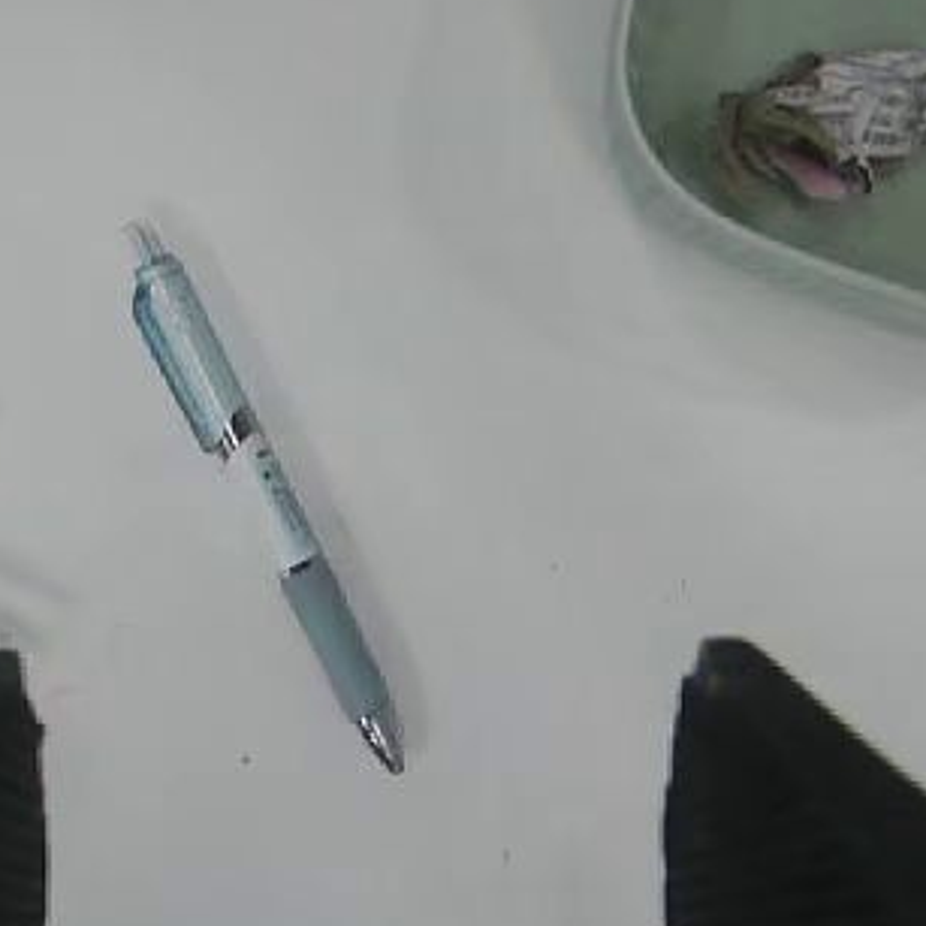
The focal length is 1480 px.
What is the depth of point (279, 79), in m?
0.377
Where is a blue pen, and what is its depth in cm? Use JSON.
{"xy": [266, 496], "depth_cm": 36.3}
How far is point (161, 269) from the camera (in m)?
0.370
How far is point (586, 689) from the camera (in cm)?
36.6
